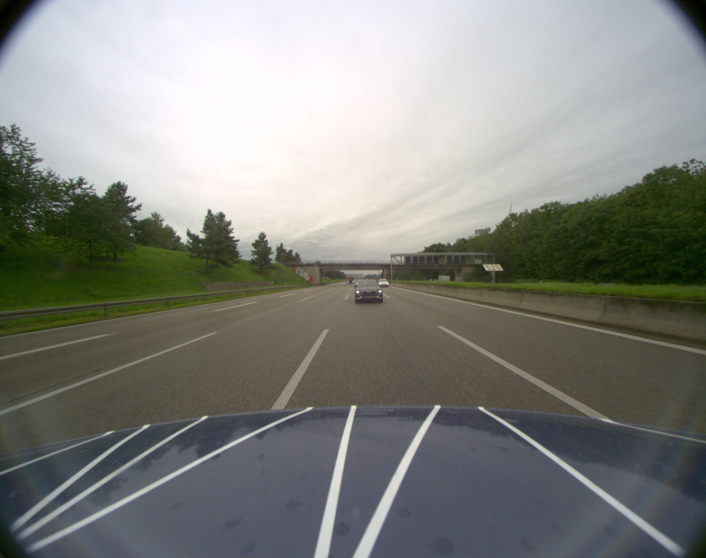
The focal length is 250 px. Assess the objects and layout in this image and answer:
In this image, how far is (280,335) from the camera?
7.68m

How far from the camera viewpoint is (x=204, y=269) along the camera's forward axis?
43.5 m

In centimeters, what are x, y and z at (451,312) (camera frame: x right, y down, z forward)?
(445, 140, 1136)

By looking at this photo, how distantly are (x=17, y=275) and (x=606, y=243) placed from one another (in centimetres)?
6312

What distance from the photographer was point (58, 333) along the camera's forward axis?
9192 mm

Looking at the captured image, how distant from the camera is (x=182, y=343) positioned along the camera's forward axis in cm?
715

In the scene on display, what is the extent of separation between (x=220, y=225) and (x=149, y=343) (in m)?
39.3

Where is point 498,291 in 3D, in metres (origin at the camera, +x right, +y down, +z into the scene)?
(7.29, 0.49, 12.51)

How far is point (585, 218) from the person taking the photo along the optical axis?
39002 mm

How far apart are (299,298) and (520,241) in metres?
56.1

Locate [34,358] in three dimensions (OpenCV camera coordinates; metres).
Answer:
(-7.81, 1.88, 6.05)

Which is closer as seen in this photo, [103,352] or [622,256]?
[103,352]

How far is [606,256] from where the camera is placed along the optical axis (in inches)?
1443

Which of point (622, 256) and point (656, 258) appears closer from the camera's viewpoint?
point (656, 258)

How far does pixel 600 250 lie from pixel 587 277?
8.66 meters

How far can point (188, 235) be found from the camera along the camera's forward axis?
3875 cm

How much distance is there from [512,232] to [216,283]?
245 ft

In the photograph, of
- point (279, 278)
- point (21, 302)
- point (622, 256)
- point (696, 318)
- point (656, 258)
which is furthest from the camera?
point (279, 278)

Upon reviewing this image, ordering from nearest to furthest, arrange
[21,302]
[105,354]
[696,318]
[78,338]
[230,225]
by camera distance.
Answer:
[696,318] → [105,354] → [78,338] → [21,302] → [230,225]

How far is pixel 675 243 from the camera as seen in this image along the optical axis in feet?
93.9

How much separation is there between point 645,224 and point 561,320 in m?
41.0

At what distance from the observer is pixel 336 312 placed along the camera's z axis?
41.0 feet

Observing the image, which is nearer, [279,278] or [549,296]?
[549,296]
